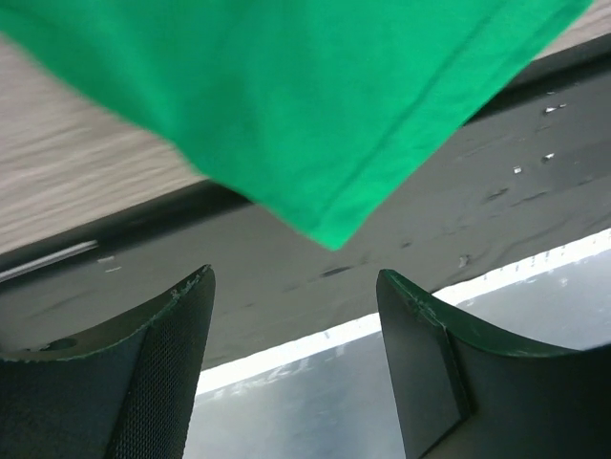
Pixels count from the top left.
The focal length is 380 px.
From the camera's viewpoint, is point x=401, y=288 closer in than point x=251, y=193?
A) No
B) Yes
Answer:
B)
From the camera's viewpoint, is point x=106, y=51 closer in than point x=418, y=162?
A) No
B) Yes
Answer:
B)
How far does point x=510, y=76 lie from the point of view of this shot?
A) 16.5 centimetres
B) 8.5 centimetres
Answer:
A)
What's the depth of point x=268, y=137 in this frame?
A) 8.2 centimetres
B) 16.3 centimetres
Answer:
B)
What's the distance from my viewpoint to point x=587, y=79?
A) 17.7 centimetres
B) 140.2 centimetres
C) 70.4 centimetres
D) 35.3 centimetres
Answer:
A)
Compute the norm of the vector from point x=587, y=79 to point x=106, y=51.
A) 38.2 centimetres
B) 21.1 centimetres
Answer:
B)
